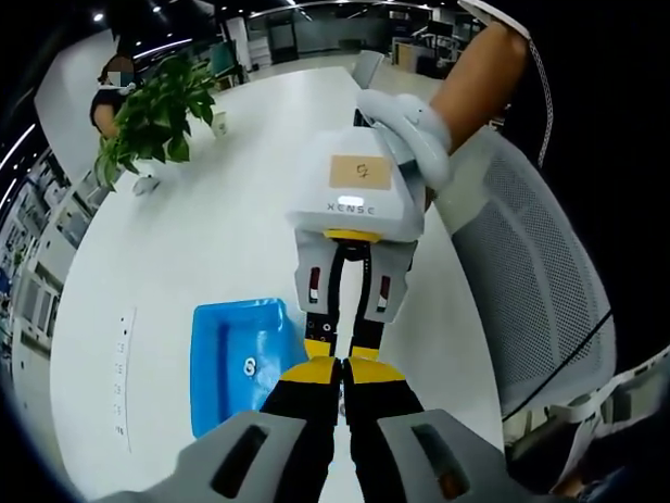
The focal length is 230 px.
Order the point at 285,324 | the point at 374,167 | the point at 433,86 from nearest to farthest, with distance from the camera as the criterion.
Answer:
the point at 374,167 → the point at 285,324 → the point at 433,86

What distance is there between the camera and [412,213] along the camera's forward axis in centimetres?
9.5

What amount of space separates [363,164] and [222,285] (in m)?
0.305

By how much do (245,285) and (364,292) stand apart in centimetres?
21.5

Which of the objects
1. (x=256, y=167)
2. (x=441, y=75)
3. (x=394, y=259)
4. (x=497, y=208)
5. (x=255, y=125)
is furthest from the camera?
(x=441, y=75)

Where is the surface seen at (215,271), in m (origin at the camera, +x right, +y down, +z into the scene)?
(-0.192, 0.031, 0.334)

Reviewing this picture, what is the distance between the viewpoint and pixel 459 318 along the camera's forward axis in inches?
10.15

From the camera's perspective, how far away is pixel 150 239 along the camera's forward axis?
39.9cm

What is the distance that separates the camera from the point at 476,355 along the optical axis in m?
0.227

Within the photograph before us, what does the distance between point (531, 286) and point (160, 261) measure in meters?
0.621

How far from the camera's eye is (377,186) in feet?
0.299

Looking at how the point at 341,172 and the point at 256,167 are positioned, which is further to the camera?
the point at 256,167

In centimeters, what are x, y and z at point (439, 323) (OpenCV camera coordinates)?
(13.2, 9.1, 25.9)

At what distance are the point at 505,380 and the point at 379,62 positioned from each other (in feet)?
3.635

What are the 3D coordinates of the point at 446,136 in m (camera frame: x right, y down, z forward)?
(0.051, -0.054, 0.088)

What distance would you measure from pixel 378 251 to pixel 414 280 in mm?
167

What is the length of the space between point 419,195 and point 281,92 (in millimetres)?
1094

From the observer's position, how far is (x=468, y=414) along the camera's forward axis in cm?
18.5

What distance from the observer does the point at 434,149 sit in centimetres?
8.6

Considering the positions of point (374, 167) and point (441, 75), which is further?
point (441, 75)

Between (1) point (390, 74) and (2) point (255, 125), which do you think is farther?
(1) point (390, 74)

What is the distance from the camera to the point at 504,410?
0.178 meters

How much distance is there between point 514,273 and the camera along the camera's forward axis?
0.250m
